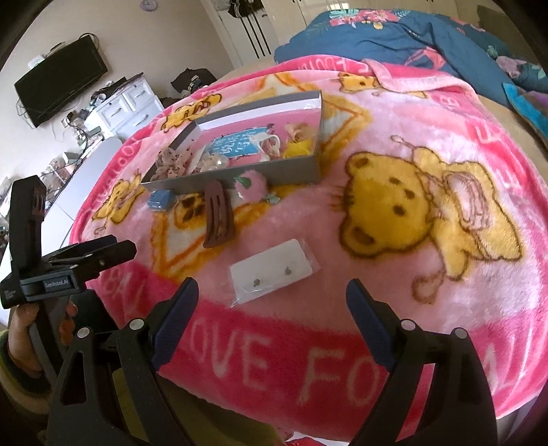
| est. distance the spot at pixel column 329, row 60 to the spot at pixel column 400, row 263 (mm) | 545 |
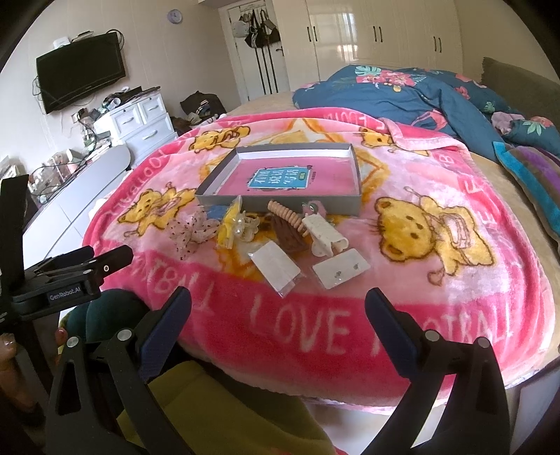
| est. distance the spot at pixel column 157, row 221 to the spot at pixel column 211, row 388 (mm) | 329 |
